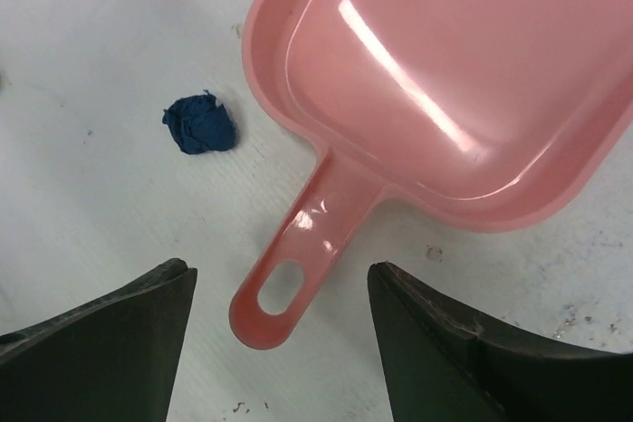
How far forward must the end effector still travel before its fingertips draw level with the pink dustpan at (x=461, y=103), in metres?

0.060 metres

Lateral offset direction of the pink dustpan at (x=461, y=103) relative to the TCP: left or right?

right

